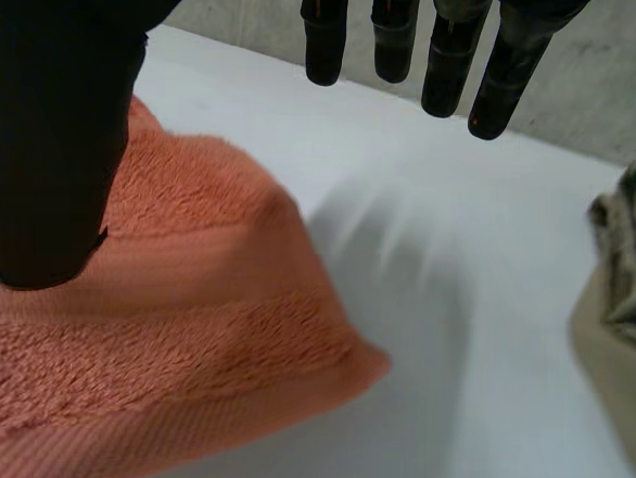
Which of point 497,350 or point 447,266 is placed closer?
point 497,350

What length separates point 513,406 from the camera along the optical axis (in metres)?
0.162

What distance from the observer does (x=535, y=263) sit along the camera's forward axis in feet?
0.834

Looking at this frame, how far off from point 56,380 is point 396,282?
14.4 centimetres

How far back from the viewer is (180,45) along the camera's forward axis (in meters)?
0.516

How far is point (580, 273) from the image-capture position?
255mm

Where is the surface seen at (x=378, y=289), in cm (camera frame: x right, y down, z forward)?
(2.8, 2.4, 20.2)

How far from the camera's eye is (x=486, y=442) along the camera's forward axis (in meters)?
0.147

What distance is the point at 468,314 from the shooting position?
201 millimetres

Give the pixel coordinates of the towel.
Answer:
[150,347]

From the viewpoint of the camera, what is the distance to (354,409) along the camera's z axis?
14.6 cm

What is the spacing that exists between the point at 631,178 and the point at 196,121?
11.78 inches

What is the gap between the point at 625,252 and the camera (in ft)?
0.744

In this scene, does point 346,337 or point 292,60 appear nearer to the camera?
point 346,337

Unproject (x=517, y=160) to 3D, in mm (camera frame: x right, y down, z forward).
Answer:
(196, -78, 423)

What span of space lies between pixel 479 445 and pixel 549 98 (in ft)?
1.521

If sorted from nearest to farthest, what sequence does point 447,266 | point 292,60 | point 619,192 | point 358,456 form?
1. point 358,456
2. point 447,266
3. point 619,192
4. point 292,60

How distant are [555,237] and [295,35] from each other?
0.421 metres
